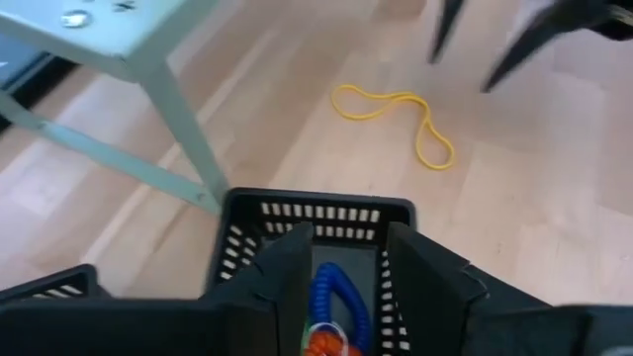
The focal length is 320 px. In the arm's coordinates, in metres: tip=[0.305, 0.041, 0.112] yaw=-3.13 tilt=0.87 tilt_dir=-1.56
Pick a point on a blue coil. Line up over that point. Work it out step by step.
Blue coil: at (330, 281)
Going straight down, the gripper lands at: (335, 294)
Gap right in the image ≈ -0.003 m
Gap up in the image ≈ 0.007 m
Image right, in the arm's axes = (cos(yaw), sin(yaw)) = (cos(-3.13), sin(-3.13)) = (-1.000, -0.012)
Image up, in the arm's axes = (-sin(yaw), cos(yaw)) = (0.012, -1.000)
Move = gap right · image right + gap up · image up = -0.003 · (-1.000, -0.012) + 0.007 · (0.012, -1.000) = (0.003, -0.007) m
New position = tip + move = (0.305, 0.041) + (0.003, -0.007) = (0.308, 0.034) m
Distance to move = √(0.003² + (-0.007)²) = 0.008 m
Already lined up (within 0.02 m)? 0.008 < 0.02, so yes
